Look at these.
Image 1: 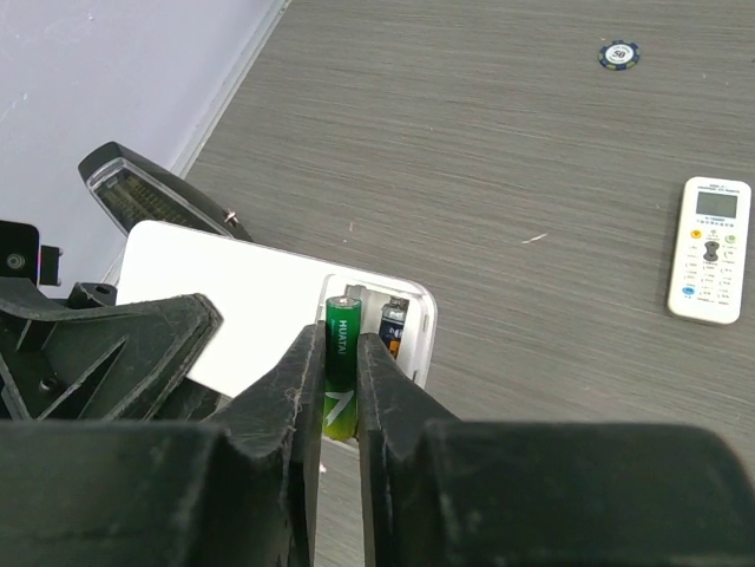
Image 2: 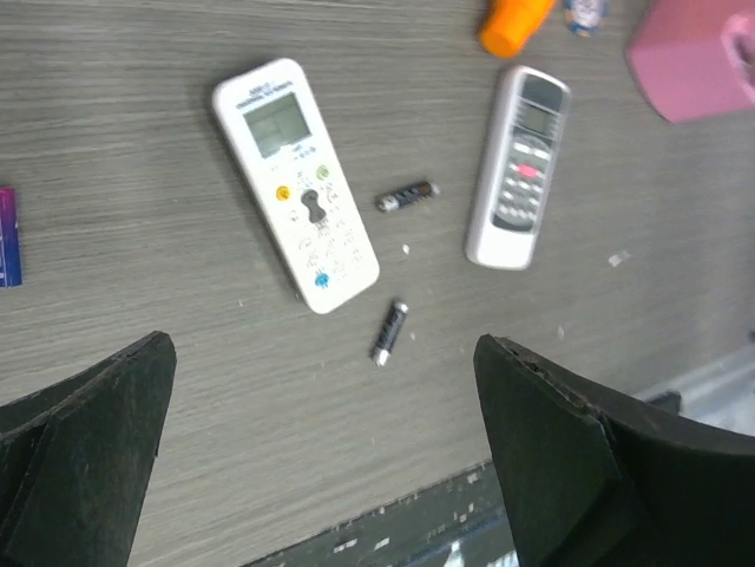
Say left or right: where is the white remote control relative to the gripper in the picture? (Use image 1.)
Right.

